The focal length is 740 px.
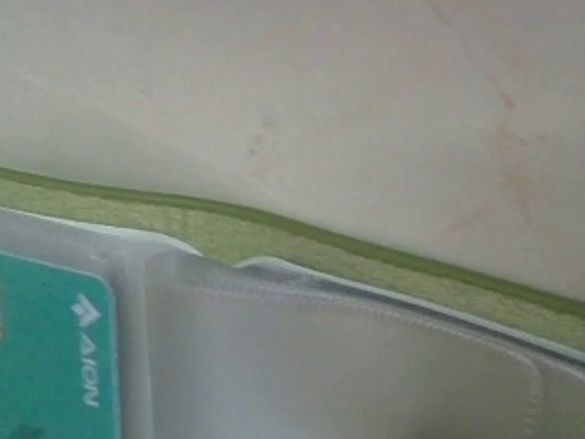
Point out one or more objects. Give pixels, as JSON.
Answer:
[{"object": "empty clear sleeve", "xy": [363, 368]}]

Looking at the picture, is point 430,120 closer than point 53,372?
Yes

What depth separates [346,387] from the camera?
0.327 ft

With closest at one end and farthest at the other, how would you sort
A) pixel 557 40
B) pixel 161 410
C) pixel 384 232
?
pixel 557 40 → pixel 384 232 → pixel 161 410

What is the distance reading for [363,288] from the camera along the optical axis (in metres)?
0.099

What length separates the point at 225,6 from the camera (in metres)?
0.105

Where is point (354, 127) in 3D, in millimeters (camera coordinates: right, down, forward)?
(8, -12, 96)

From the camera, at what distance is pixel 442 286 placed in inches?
3.60

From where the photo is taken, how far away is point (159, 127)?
0.119 metres

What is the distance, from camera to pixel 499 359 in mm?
86

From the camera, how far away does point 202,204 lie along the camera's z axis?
0.375ft

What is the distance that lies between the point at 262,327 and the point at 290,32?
0.134 feet

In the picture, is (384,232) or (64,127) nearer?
(384,232)

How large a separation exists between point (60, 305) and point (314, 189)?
0.044 meters

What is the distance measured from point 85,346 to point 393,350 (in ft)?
0.161

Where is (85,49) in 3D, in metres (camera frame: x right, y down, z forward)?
(-0.034, -0.028, 0.127)

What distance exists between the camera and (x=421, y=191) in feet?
0.300

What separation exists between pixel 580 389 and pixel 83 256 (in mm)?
75
